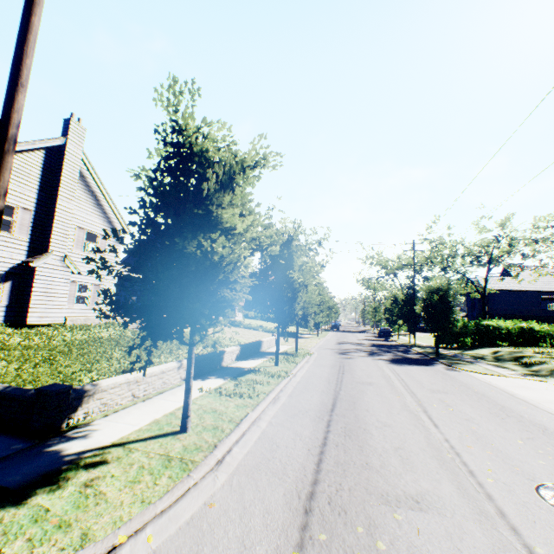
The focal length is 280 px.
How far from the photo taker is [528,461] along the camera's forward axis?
5648mm

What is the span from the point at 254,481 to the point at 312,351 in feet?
57.6

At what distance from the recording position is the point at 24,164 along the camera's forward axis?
14773 mm

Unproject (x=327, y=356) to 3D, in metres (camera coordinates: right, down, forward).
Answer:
(3.56, 5.57, 19.48)

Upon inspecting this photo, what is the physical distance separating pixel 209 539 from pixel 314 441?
3260mm

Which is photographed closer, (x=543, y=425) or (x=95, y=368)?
(x=543, y=425)

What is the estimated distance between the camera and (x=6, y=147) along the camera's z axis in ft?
13.5

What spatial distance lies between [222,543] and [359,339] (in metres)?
35.4

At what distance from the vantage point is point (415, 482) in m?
4.72

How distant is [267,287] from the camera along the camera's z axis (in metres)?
14.6

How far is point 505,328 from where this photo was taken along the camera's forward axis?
29938 mm

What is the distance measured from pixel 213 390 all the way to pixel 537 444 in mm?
8636

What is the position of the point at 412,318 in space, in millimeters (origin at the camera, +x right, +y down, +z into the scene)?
(16170, 4908, 33062)

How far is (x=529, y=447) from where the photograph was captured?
635 cm

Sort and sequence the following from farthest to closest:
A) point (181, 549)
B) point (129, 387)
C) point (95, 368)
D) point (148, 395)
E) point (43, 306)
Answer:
point (43, 306), point (95, 368), point (148, 395), point (129, 387), point (181, 549)

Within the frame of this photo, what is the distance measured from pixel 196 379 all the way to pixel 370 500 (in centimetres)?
774

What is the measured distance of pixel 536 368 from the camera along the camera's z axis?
60.0 feet

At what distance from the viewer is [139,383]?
7.95 m

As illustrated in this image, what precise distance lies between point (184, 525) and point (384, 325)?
69716 mm

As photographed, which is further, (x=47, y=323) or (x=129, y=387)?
(x=47, y=323)

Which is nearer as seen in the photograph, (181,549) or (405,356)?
(181,549)

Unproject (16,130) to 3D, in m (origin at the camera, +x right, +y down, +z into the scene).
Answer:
(-3.99, -2.25, 4.25)

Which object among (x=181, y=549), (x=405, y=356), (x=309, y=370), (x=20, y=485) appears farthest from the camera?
(x=405, y=356)
